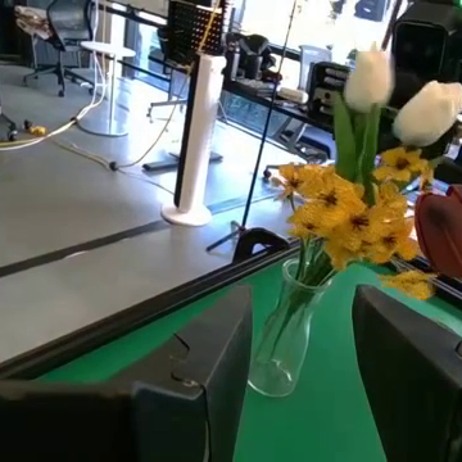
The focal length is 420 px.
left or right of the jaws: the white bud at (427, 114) right
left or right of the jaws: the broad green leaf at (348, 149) right
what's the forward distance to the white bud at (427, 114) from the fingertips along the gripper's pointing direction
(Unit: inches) roughly 8.3 inches
